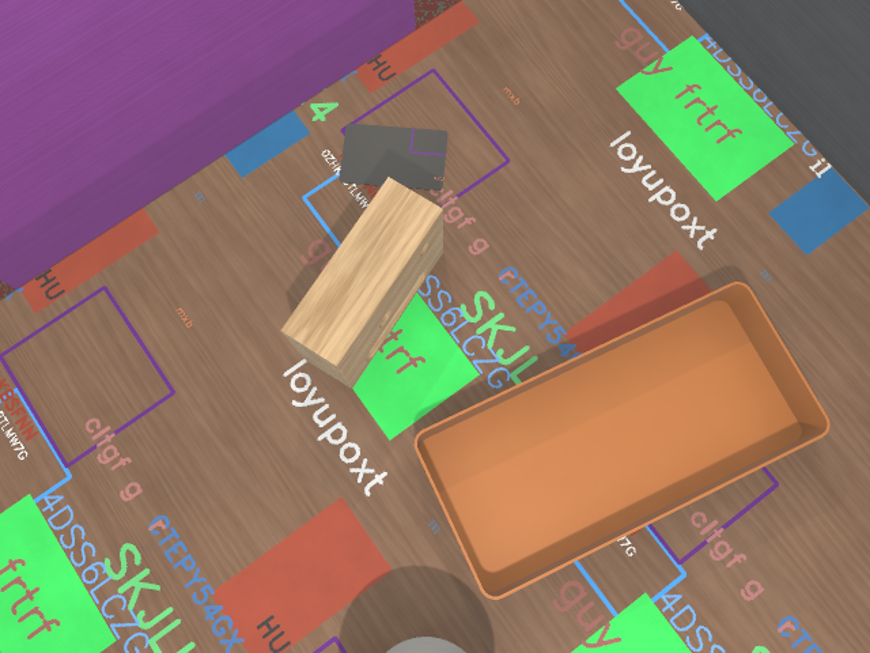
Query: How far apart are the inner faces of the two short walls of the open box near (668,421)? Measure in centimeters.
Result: 26.8 centimeters
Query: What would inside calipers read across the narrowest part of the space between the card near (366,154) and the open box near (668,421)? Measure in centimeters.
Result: 17.7 centimeters
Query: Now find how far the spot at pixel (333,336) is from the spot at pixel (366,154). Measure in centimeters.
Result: 19.8 centimeters
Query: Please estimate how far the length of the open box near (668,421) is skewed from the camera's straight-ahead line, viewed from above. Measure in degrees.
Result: 68°
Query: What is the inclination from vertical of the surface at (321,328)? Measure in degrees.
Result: 90°
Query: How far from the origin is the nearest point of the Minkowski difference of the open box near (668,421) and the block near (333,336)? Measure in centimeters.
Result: 6.6 centimeters
